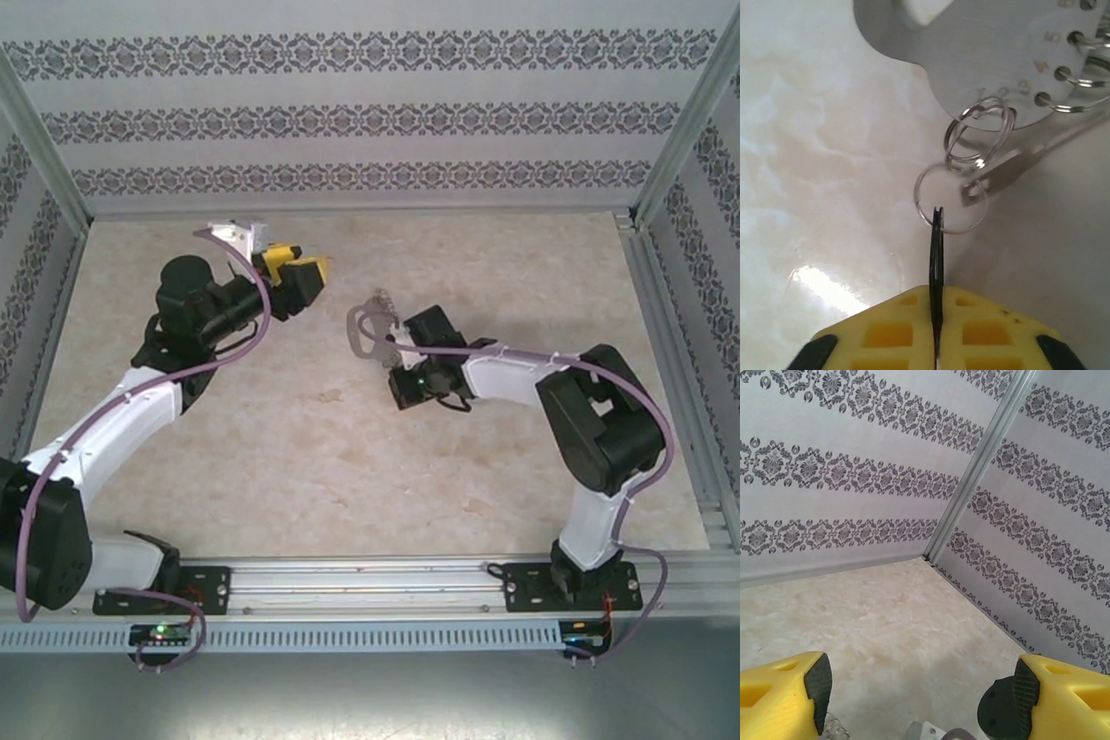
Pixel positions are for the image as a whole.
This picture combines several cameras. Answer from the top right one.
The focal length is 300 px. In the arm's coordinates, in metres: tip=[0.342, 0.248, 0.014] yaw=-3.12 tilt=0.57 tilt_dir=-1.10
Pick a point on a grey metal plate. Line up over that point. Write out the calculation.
Grey metal plate: pixel (997, 46)
Going straight down, the gripper lands at: (941, 298)
Error right in the image ≈ 0.019 m
Error up in the image ≈ 0.080 m
Image right, in the arm's axes = (cos(yaw), sin(yaw)) = (cos(-3.12), sin(-3.12)) = (-1.000, -0.022)
Image up, in the arm's axes = (-sin(yaw), cos(yaw)) = (0.022, -1.000)
Move = error right × image right + error up × image up = 0.019 × (-1.000, -0.022) + 0.080 × (0.022, -1.000) = (-0.017, -0.080) m
New position = tip + move = (0.342, 0.248) + (-0.017, -0.080) = (0.325, 0.168) m
Distance to move = √((-0.017)² + (-0.080)²) = 0.082 m
Already lined up (within 0.02 m)? 0.082 ≥ 0.02, so no
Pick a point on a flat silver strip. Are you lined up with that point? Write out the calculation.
Flat silver strip: pixel (1021, 161)
Going straight down, the gripper lands at: (941, 298)
Error right in the image ≈ 0.026 m
Error up in the image ≈ 0.043 m
Image right, in the arm's axes = (cos(yaw), sin(yaw)) = (cos(-3.12), sin(-3.12)) = (-1.000, -0.022)
Image up, in the arm's axes = (-sin(yaw), cos(yaw)) = (0.022, -1.000)
Move = error right × image right + error up × image up = 0.026 × (-1.000, -0.022) + 0.043 × (0.022, -1.000) = (-0.025, -0.044) m
New position = tip + move = (0.342, 0.248) + (-0.025, -0.044) = (0.317, 0.204) m
Distance to move = √((-0.025)² + (-0.044)²) = 0.051 m
Lined up (within 0.02 m)? 0.051 ≥ 0.02, so no
